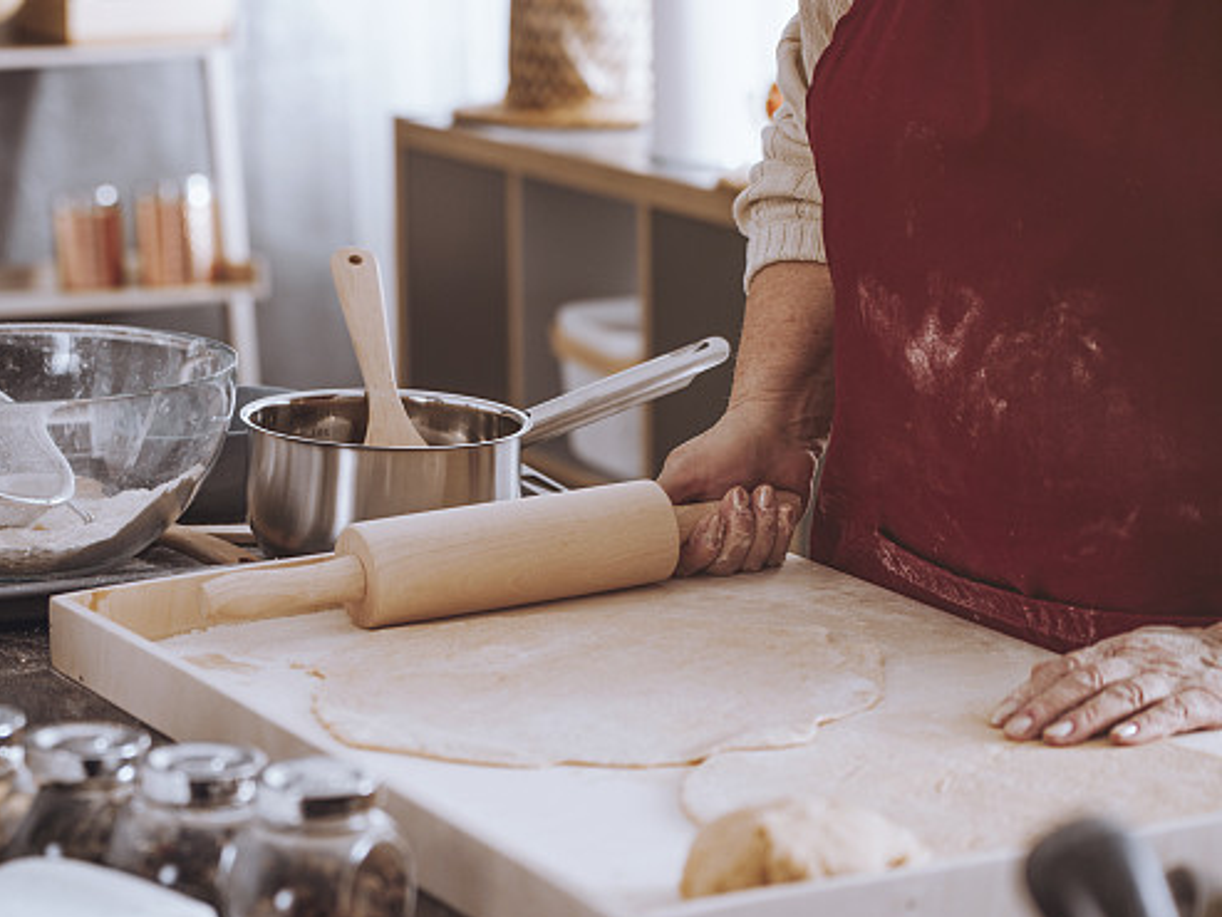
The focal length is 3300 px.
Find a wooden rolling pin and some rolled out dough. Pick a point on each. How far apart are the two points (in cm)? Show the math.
Wooden rolling pin: at (472, 556), depth ≈ 176.3 cm
Rolled out dough: at (593, 682), depth ≈ 167.2 cm
Difference across the image ≈ 8.6 cm
Depth difference = 176.3 - 167.2 = 9.1 cm
Distance = √(difference across the image² + depth difference²) = √(8.6² + 9.1²) = 12.5 cm
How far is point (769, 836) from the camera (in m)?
1.34
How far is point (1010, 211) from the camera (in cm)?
185.2
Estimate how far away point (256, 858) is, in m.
1.30
